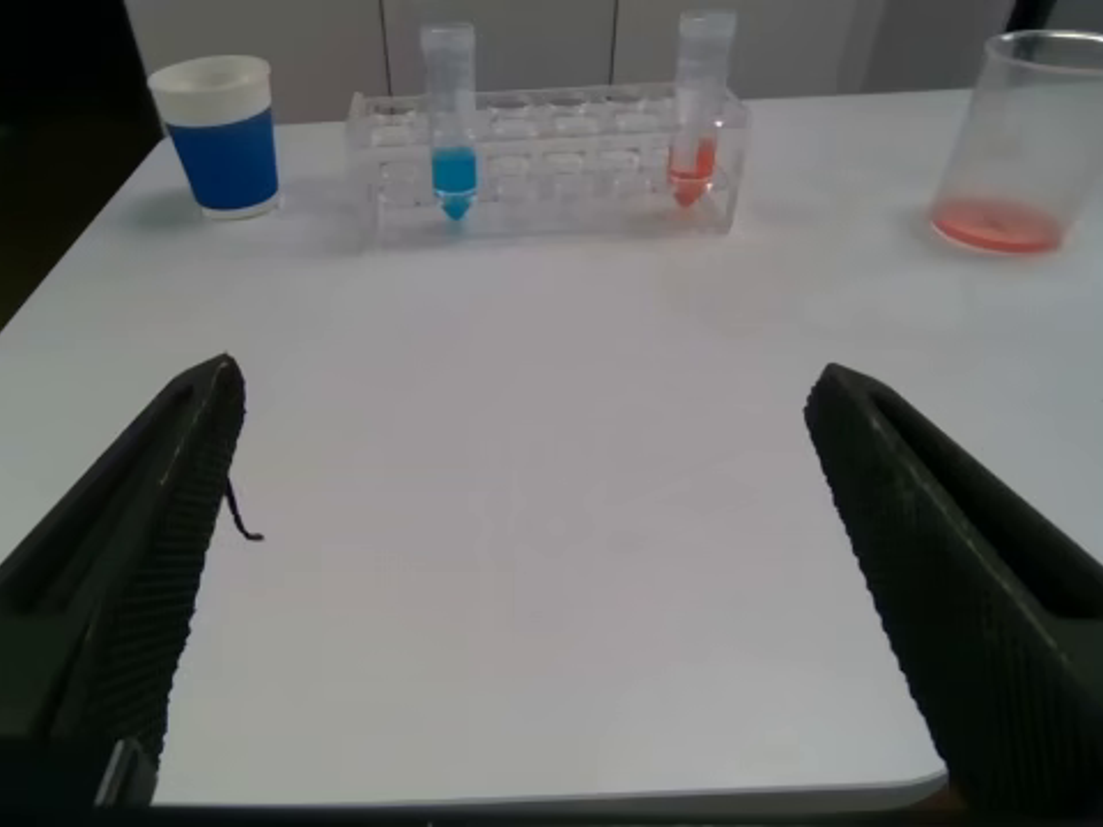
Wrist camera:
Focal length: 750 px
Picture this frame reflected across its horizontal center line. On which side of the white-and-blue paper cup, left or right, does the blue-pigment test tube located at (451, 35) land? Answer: right
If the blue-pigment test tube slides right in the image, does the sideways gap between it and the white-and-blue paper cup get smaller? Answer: no
